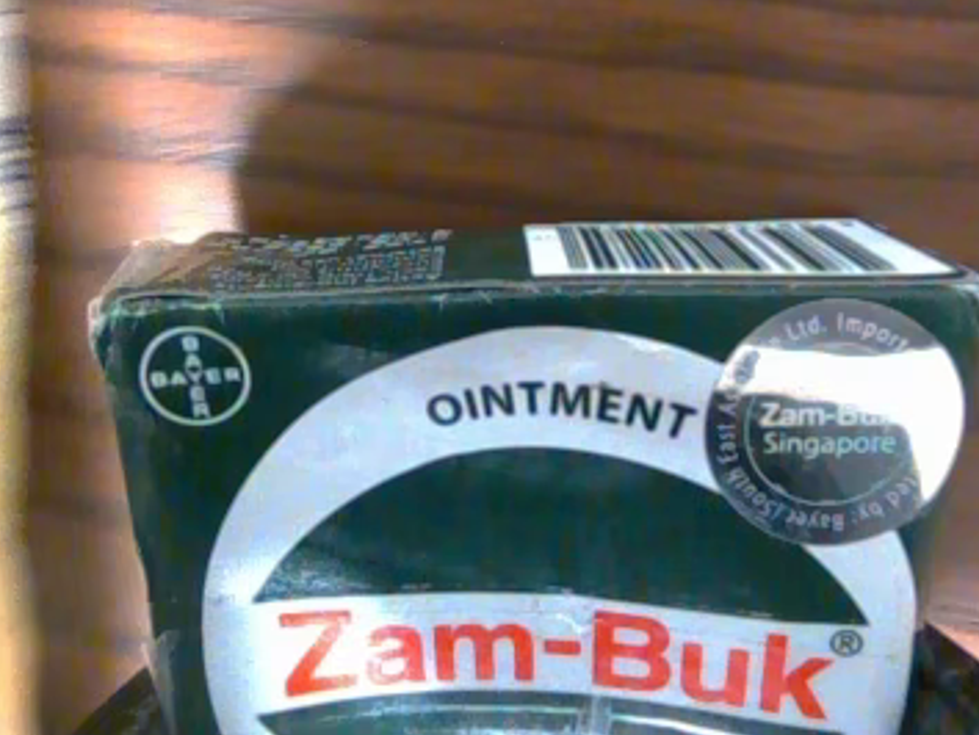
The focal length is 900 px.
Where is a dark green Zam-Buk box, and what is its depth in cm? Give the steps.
Location: (543, 460)
Edges: (136, 533), (930, 533)
Span in pixels = 930 − 136 = 794 px
Real span ≈ 6.0 cm
Distance from the camera = focal length × real span / span in pixels = 900 × 6.0 / 794 = 6.8 cm
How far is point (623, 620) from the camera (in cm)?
6.9
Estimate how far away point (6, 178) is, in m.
0.088
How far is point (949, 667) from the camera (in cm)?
7.2
